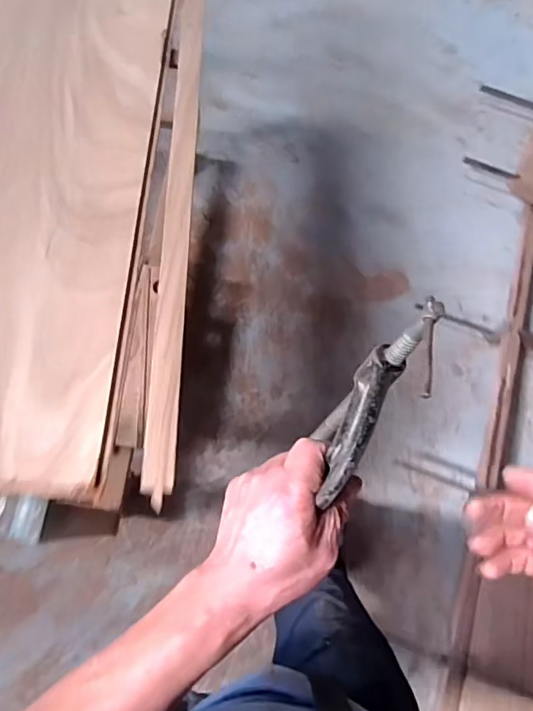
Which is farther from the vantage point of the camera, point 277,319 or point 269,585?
point 277,319

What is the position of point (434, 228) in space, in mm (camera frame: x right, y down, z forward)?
(496, -383, 1557)

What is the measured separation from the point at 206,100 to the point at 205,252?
0.553m

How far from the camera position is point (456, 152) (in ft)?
5.395

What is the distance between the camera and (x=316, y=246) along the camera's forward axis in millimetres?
1536

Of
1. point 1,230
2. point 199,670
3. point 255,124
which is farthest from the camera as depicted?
point 255,124

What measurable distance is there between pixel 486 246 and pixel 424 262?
0.193 metres

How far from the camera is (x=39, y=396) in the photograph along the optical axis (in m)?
0.587

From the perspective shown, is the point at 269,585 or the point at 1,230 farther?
the point at 1,230

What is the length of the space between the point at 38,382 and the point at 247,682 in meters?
0.387

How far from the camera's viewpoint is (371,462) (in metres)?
1.366

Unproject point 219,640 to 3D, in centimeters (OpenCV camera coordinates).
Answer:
(-3.0, 17.4, 31.5)

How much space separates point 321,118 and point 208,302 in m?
0.779

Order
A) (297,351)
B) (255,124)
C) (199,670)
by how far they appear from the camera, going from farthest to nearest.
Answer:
(255,124), (297,351), (199,670)

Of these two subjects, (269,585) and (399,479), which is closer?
(269,585)

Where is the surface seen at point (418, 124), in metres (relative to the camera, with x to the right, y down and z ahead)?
(0.506, -0.784, 1.745)

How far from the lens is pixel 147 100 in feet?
2.436

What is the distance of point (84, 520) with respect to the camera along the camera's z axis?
3.984 feet

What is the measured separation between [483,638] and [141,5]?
4.521ft

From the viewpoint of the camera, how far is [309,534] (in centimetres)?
32.5

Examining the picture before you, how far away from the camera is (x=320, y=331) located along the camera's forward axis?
1494 millimetres

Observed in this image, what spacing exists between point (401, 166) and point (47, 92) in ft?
3.827

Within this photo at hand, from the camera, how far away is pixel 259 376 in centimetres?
141.6
